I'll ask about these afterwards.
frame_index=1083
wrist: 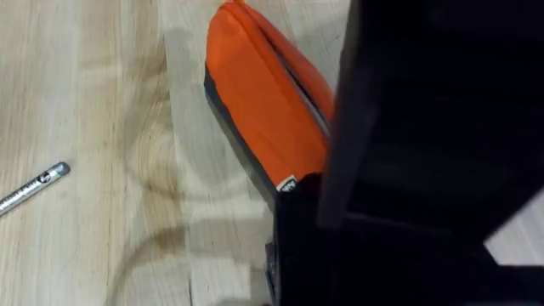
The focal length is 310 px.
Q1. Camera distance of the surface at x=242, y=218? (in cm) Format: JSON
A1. {"result_cm": 26.7}

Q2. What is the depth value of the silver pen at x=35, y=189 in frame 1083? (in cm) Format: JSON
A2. {"result_cm": 27.4}

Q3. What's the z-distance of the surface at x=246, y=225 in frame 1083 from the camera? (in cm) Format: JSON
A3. {"result_cm": 26.5}

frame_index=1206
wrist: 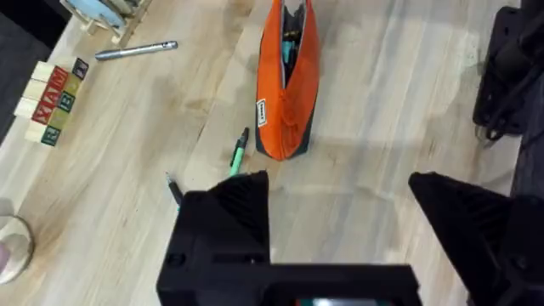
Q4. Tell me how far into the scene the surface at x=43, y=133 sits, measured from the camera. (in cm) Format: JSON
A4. {"result_cm": 48.0}

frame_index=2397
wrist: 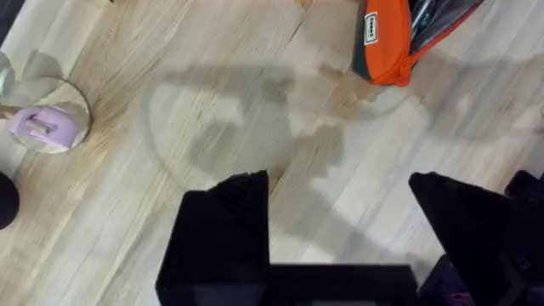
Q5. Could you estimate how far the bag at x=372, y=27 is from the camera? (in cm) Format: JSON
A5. {"result_cm": 39.7}

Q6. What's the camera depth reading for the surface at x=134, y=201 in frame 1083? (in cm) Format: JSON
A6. {"result_cm": 27.4}

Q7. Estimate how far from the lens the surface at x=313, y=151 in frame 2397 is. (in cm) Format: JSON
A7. {"result_cm": 45.4}

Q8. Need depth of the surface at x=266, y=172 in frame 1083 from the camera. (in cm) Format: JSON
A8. {"result_cm": 22.1}

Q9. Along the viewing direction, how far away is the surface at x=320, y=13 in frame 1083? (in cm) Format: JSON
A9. {"result_cm": 33.9}

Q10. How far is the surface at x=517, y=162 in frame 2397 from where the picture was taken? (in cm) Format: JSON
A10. {"result_cm": 48.5}

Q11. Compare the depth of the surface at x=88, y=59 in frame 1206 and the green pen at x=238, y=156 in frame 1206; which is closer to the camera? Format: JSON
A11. {"result": "green pen at x=238, y=156 in frame 1206"}

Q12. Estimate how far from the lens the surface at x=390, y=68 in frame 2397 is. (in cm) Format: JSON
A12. {"result_cm": 38.7}

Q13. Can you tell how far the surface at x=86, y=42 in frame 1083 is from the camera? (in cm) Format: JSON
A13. {"result_cm": 33.3}

